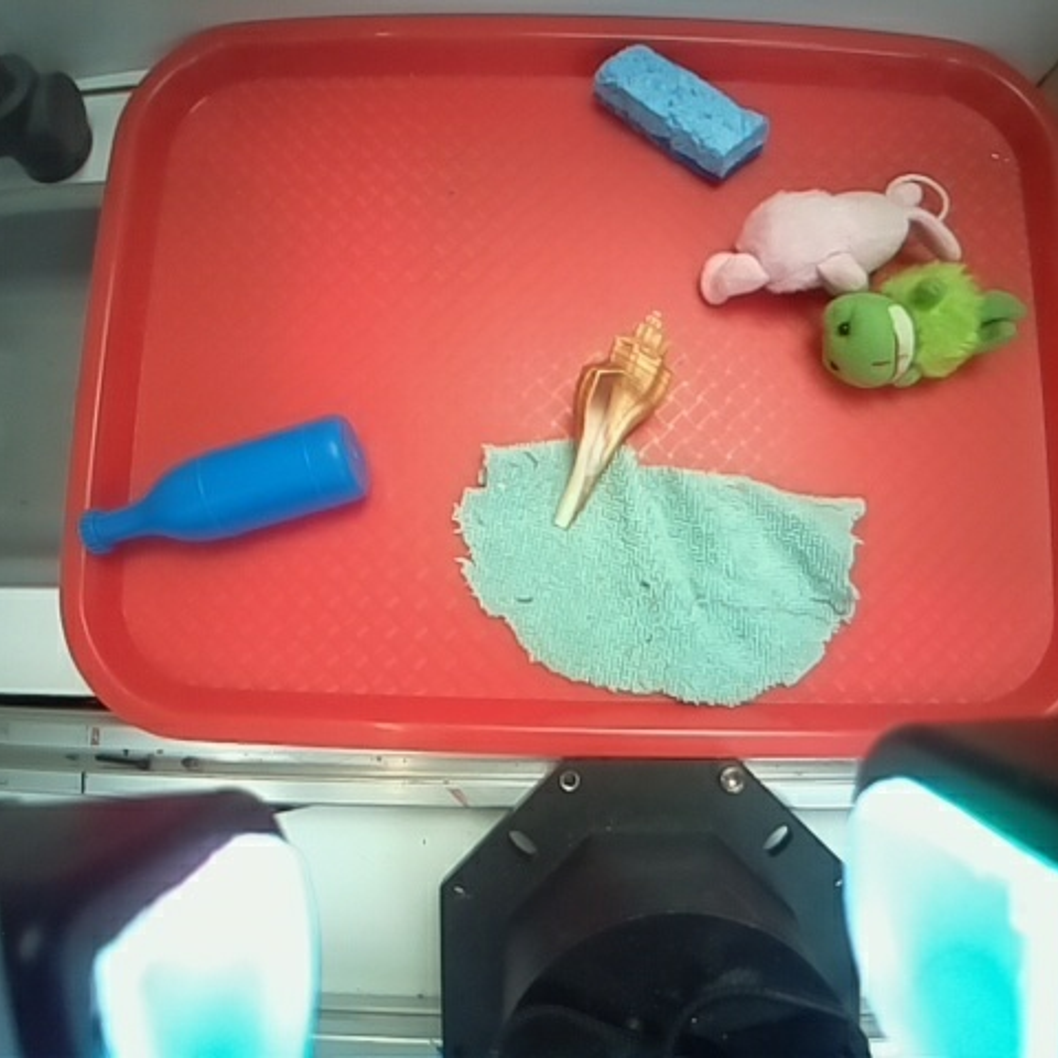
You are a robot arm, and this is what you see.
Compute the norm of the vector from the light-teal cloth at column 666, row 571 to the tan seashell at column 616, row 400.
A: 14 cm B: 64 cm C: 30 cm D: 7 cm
D
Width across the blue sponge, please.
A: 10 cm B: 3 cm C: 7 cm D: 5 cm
B
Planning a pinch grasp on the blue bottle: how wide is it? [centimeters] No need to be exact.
3 cm
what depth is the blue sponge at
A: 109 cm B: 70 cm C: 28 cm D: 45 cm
C
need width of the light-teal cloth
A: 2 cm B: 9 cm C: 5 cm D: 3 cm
B
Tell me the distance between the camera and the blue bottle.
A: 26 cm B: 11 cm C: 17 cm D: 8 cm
A
